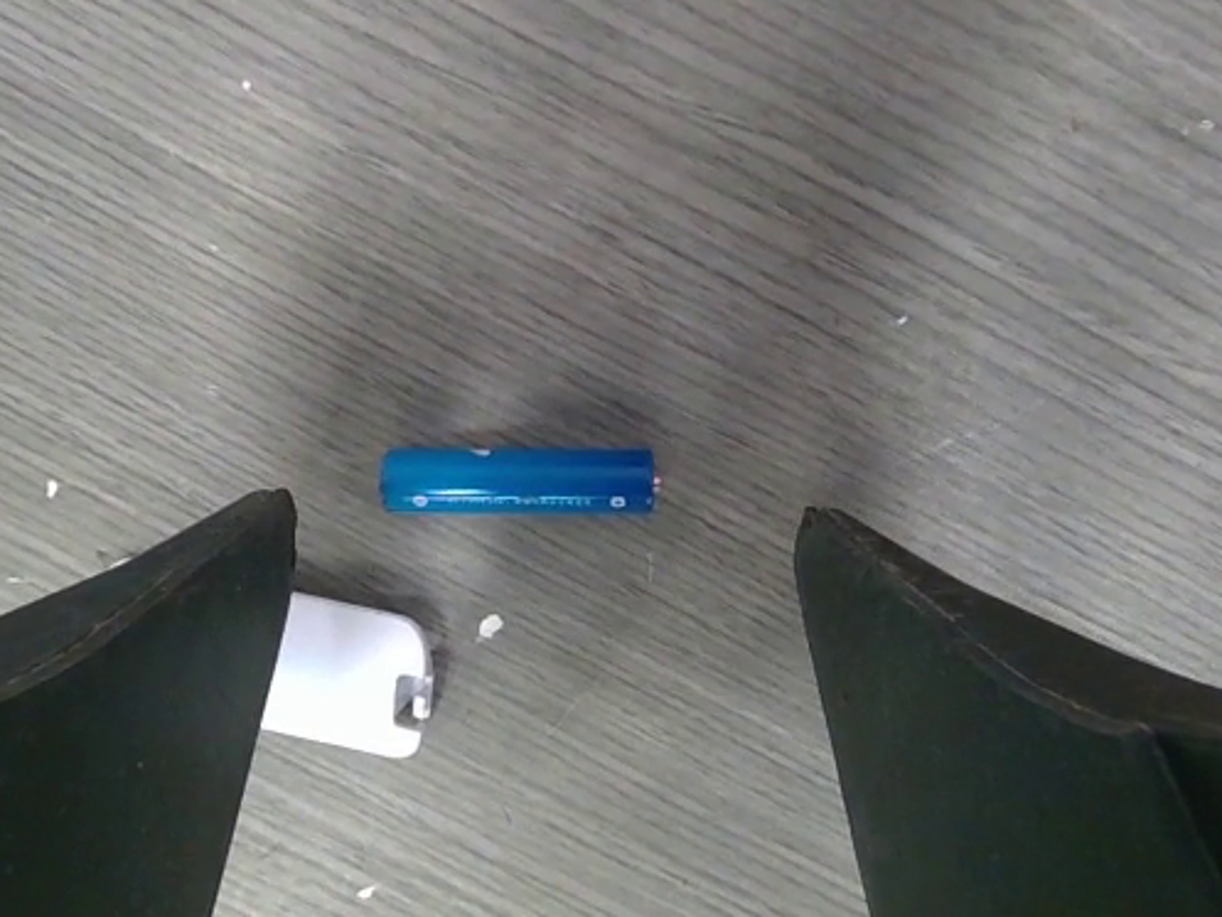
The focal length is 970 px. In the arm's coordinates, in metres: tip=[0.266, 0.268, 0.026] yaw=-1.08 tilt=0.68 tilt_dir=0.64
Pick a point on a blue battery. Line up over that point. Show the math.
Blue battery: at (421, 480)
Spot straight below the gripper: (541, 523)
Error right in the picture ≈ -0.018 m
Error up in the picture ≈ 0.006 m
Picture right, in the arm's axes = (cos(yaw), sin(yaw)) = (cos(-1.08), sin(-1.08)) = (0.471, -0.882)
Picture up, in the arm's axes = (-sin(yaw), cos(yaw)) = (0.882, 0.471)
Move = error right × picture right + error up × picture up = -0.018 × (0.471, -0.882) + 0.006 × (0.882, 0.471) = (-0.003, 0.019) m
New position = tip + move = (0.266, 0.268) + (-0.003, 0.019) = (0.263, 0.287) m
Length of the move = √((-0.003)² + 0.019²) = 0.019 m
Lined up before moving (within 0.02 m)? 0.019 < 0.02, so yes
